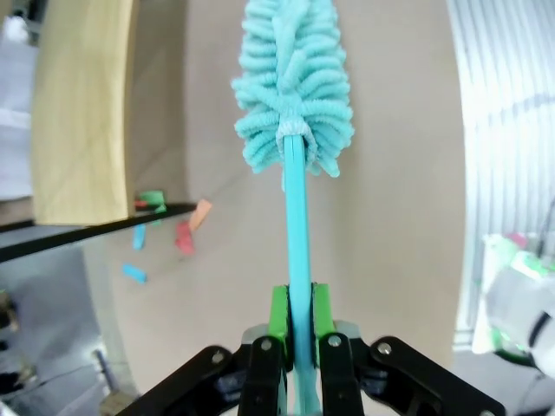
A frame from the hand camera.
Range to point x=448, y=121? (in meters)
0.375 m
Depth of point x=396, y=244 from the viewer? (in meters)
0.412 m
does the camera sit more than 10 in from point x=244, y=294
yes
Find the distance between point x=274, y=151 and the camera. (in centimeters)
15.8 cm
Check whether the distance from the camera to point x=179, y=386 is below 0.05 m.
no
